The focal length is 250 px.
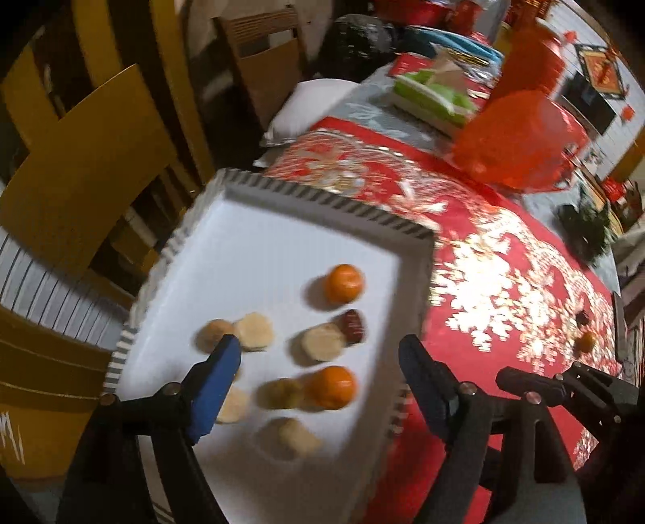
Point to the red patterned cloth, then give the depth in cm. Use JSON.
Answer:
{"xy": [504, 282], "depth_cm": 23.5}

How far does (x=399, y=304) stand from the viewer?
0.700ft

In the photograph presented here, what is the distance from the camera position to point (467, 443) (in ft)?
0.154

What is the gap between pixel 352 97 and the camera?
39.1 centimetres

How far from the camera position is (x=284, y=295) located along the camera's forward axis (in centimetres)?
21.3

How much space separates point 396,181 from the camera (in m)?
0.285

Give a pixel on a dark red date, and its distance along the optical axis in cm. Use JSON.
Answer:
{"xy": [352, 326], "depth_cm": 19.0}

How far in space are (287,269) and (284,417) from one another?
0.422 feet

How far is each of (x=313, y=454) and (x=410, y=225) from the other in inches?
8.46

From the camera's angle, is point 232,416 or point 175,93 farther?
point 175,93

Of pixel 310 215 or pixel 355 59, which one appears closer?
pixel 310 215

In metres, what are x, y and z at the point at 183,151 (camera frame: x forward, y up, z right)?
(0.574, 0.345, -0.394)

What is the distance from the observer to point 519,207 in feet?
0.971

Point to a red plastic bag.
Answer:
(520, 136)

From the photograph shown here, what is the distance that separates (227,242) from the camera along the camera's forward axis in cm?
23.1

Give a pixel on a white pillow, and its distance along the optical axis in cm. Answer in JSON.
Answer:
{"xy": [314, 105], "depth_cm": 60.5}

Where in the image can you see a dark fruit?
(581,319)

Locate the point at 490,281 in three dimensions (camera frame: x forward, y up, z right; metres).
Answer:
(0.235, -0.012, 0.196)

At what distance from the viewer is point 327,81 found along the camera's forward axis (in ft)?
2.174

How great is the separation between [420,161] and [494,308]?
0.220 metres

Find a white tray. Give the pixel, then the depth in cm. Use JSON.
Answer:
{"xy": [257, 242], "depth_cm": 23.3}

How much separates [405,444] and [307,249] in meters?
0.200

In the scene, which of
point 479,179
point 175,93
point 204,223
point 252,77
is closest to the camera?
point 204,223
